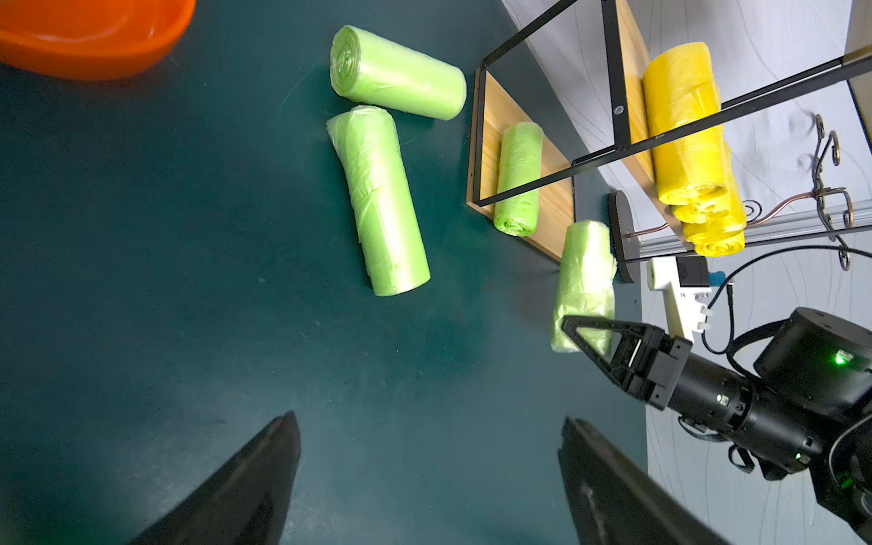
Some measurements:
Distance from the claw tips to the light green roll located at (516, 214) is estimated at 299 millimeters.
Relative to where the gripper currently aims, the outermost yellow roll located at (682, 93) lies 224 millimeters right and 92 millimeters up.
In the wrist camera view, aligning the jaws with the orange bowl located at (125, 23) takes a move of 167 millimeters left and 122 millimeters up.
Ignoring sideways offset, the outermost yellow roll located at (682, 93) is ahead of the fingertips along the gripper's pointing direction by 244 millimeters.
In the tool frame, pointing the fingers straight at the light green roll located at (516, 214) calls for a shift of 99 millimeters right and 25 millimeters down.
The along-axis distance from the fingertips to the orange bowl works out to 141 millimeters.
